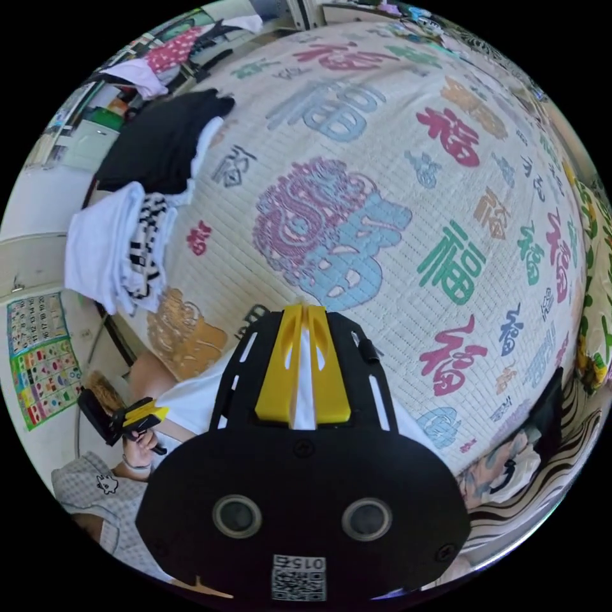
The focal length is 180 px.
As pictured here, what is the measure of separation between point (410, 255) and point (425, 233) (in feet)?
0.113

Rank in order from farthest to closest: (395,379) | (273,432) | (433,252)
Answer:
(395,379)
(433,252)
(273,432)

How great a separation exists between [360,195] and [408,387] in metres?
0.244

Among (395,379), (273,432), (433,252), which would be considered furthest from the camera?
(395,379)

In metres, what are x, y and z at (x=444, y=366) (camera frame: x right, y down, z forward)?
(0.186, 0.076, 0.188)

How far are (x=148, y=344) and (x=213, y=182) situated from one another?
30.5cm

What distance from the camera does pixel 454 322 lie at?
17.7 centimetres

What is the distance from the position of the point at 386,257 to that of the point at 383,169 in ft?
0.352

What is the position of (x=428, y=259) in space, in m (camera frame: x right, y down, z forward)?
(0.141, -0.057, 0.171)

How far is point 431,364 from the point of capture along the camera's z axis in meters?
0.190

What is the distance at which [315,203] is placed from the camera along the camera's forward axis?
7.06 inches

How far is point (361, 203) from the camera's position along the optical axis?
172mm

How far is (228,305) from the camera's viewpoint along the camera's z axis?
8.74 inches

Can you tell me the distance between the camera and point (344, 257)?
0.614ft

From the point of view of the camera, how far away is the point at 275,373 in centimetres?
7.3

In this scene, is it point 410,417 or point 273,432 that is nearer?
point 273,432

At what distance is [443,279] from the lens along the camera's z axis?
0.171 m

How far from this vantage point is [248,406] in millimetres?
60

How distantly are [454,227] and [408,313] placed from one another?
0.123m

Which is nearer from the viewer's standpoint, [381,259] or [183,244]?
[381,259]

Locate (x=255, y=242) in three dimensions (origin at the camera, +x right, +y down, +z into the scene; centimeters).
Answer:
(-5.9, -7.9, 19.9)

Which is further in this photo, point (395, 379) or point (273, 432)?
point (395, 379)

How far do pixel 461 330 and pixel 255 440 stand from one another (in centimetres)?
25.2
